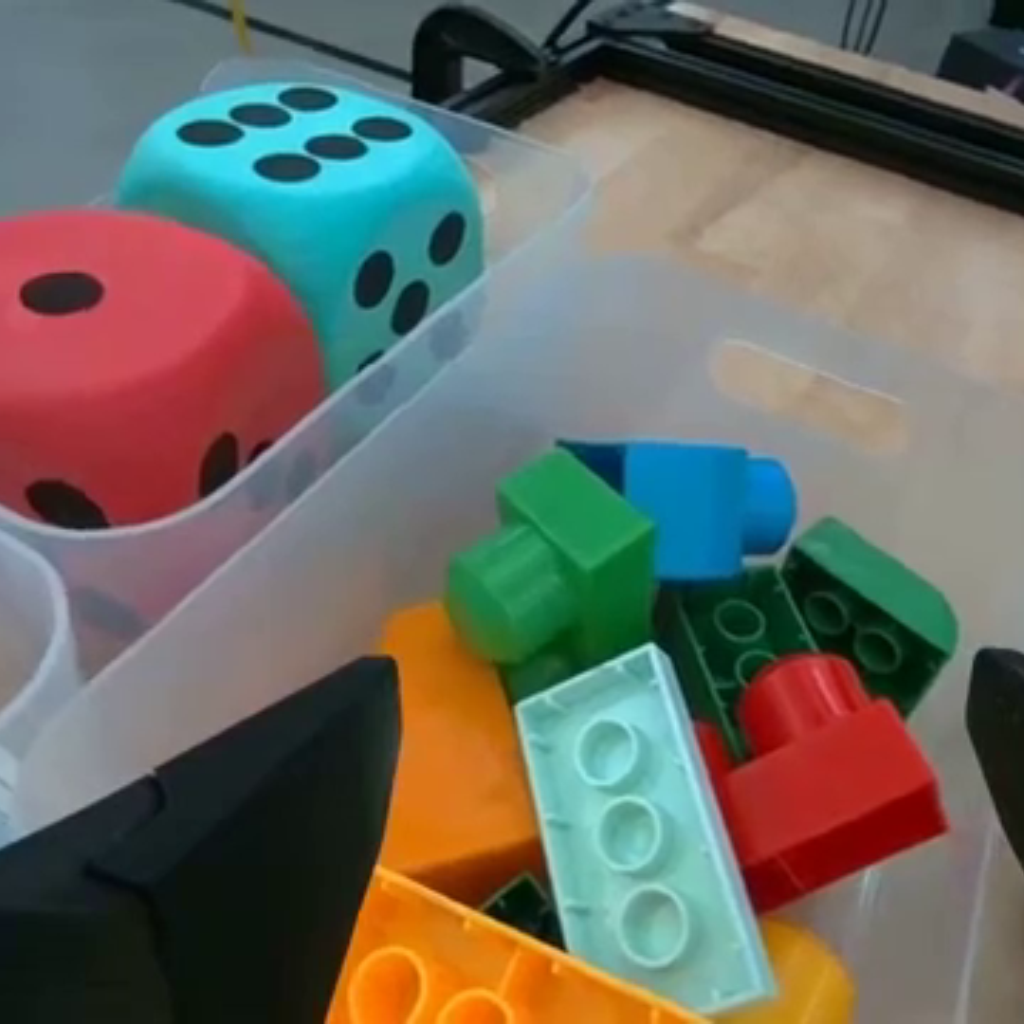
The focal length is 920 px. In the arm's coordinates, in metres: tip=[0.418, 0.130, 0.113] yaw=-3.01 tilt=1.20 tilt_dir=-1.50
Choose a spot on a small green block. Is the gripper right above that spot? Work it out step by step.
Small green block: at (533, 905)
Going straight down, the gripper lands at: (588, 952)
Error right in the picture ≈ -0.008 m
Error up in the picture ≈ 0.013 m
Picture right, in the arm's axes = (cos(yaw), sin(yaw)) = (cos(-3.01), sin(-3.01)) = (-0.991, -0.131)
Picture up, in the arm's axes = (-sin(yaw), cos(yaw)) = (0.131, -0.991)
Move = error right · picture right + error up · picture up = -0.008 · (-0.991, -0.131) + 0.013 · (0.131, -0.991) = (0.010, -0.012) m
New position = tip + move = (0.418, 0.130) + (0.010, -0.012) = (0.428, 0.118) m
Length of the move = √(0.010² + (-0.012)²) = 0.016 m
Lined up (within 0.02 m)? 0.016 < 0.02, so yes
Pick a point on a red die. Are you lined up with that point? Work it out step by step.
Red die: at (78, 356)
Going straight down, the gripper lands at: (588, 952)
Error right in the picture ≈ -0.111 m
Error up in the picture ≈ 0.091 m
Picture right, in the arm's axes = (cos(yaw), sin(yaw)) = (cos(-3.01), sin(-3.01)) = (-0.991, -0.131)
Picture up, in the arm's axes = (-sin(yaw), cos(yaw)) = (0.131, -0.991)
Move = error right · picture right + error up · picture up = -0.111 · (-0.991, -0.131) + 0.091 · (0.131, -0.991) = (0.122, -0.076) m
New position = tip + move = (0.418, 0.130) + (0.122, -0.076) = (0.540, 0.054) m
Length of the move = √(0.122² + (-0.076)²) = 0.144 m
Lined up (within 0.02 m)? 0.144 ≥ 0.02, so no
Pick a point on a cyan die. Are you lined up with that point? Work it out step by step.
Cyan die: at (297, 169)
Going straight down, the gripper lands at: (588, 952)
Error right in the picture ≈ -0.086 m
Error up in the picture ≈ 0.173 m
Picture right, in the arm's axes = (cos(yaw), sin(yaw)) = (cos(-3.01), sin(-3.01)) = (-0.991, -0.131)
Picture up, in the arm's axes = (-sin(yaw), cos(yaw)) = (0.131, -0.991)
Move = error right · picture right + error up · picture up = -0.086 · (-0.991, -0.131) + 0.173 · (0.131, -0.991) = (0.108, -0.160) m
New position = tip + move = (0.418, 0.130) + (0.108, -0.160) = (0.526, -0.030) m
Length of the move = √(0.108² + (-0.160)²) = 0.193 m
Lined up (within 0.02 m)? 0.193 ≥ 0.02, so no
